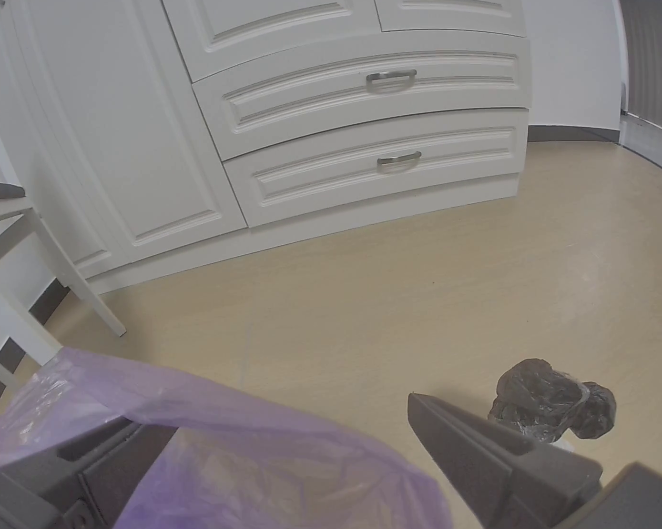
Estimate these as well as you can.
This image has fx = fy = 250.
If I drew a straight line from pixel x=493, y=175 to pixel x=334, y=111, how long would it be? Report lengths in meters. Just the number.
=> 0.476
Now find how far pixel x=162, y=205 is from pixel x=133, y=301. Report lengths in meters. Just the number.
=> 0.320
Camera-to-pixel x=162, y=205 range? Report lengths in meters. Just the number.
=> 0.531
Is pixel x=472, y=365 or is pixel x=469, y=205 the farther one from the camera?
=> pixel x=469, y=205
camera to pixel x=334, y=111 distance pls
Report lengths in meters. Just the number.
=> 0.474
